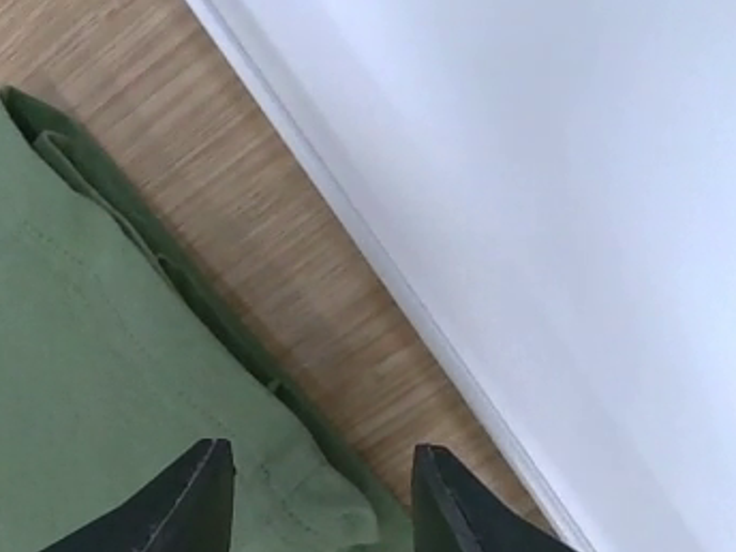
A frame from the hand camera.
From where this photo was taken, how far away is the surface at x=238, y=54 (centimetres)? Just the number.
18

is the surface at x=307, y=67 further away than 40 cm from cam
Return a boolean.
False

Give me the range from the camera to the surface at x=452, y=523. In centimetres, please. Just the number.
10

How far off is the surface at x=724, y=37 from whoever took this picture (centimetres)? Just the number.
18

Along the viewing direction, how far away is the surface at x=501, y=542 (centimetres)? Just the number.
10

